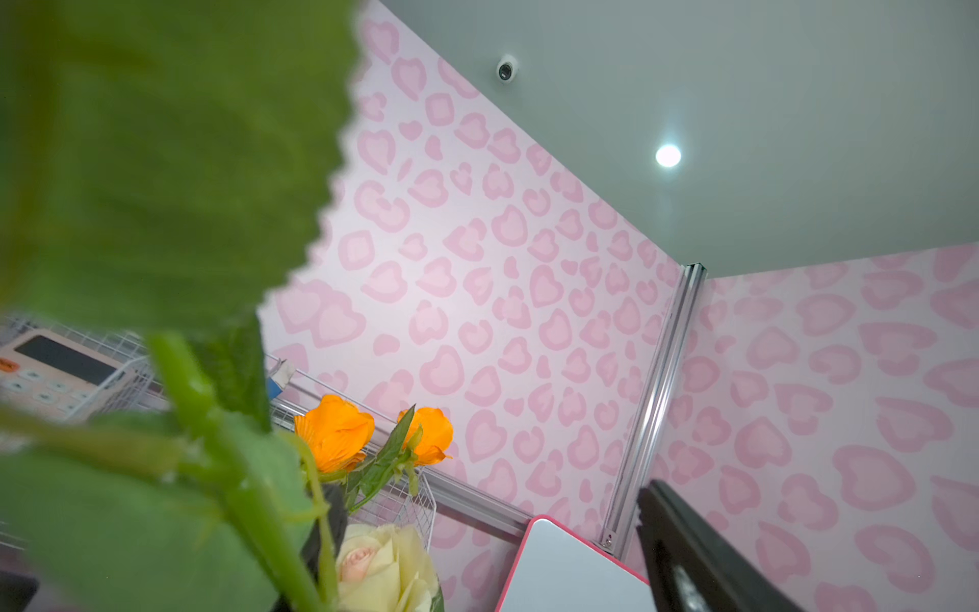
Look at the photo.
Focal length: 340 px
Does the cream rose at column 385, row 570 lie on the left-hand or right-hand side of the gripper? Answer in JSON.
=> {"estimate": "left"}
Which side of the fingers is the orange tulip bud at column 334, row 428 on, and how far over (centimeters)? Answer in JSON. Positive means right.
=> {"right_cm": -12.9}
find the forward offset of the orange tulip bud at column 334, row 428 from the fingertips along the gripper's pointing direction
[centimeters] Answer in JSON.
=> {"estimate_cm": 15.3}
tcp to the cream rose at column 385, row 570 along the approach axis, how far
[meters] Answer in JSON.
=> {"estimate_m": 0.059}
